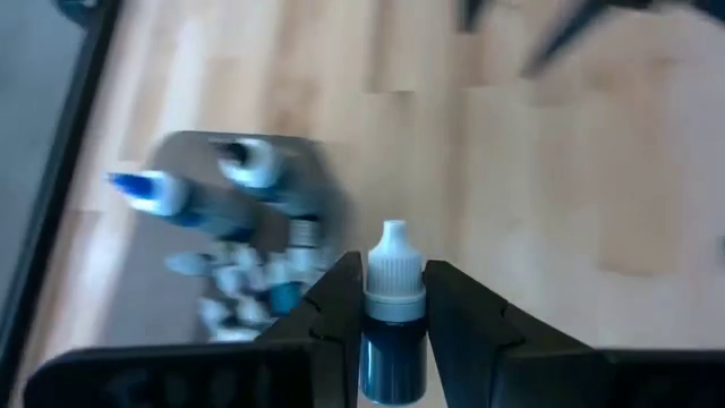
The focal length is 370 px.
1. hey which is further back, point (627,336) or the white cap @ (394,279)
point (627,336)
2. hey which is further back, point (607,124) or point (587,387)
point (607,124)
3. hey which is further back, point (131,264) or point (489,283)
point (131,264)
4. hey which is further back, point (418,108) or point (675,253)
point (418,108)
